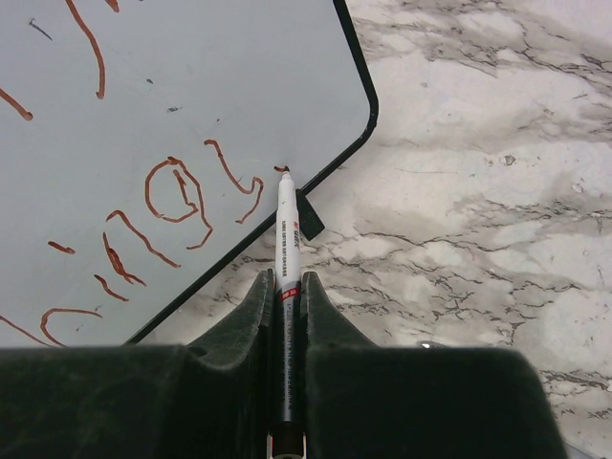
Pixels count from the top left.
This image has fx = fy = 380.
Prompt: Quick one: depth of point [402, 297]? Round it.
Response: 21 cm

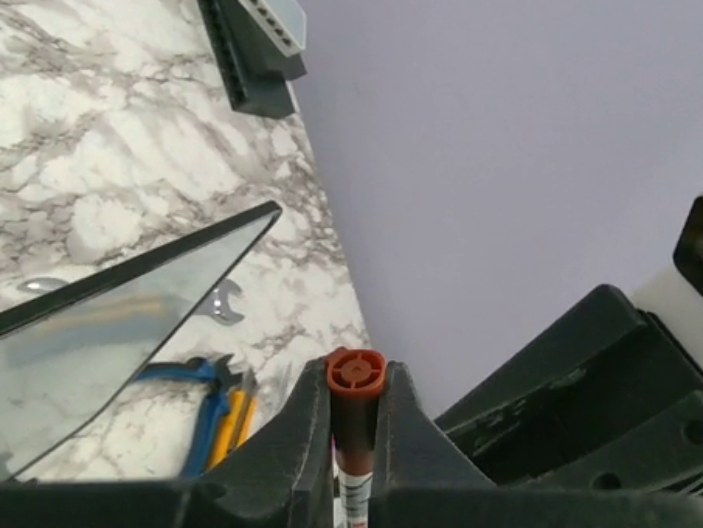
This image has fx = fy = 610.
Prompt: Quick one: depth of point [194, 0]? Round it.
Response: 68 cm

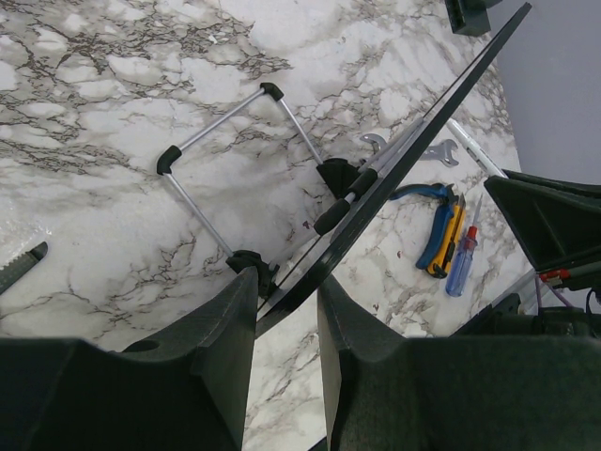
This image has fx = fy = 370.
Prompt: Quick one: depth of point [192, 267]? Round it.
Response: 30 cm

